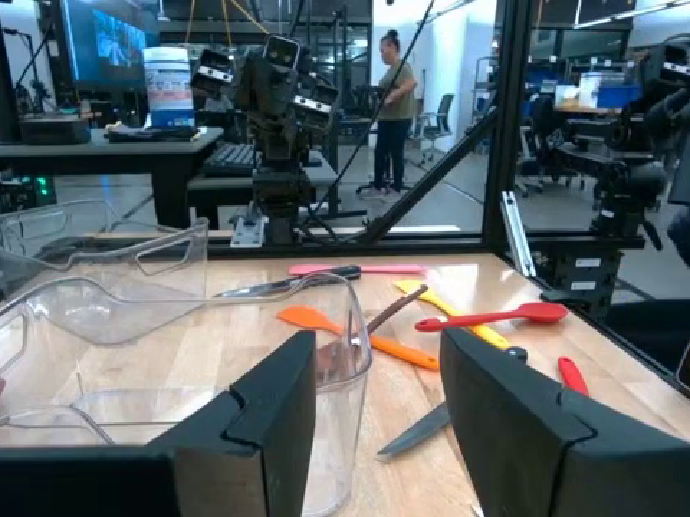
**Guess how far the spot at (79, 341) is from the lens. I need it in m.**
It's roughly 0.481 meters from the lens.

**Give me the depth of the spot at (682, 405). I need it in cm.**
I'd estimate 40.1 centimeters.

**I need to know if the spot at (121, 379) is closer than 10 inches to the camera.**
no

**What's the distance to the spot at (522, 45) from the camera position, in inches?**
Around 27.4 inches.

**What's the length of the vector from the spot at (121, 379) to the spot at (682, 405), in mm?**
Around 494 millimeters, point to point.

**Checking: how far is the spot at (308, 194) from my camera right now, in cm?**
Approximately 75.1 centimeters.

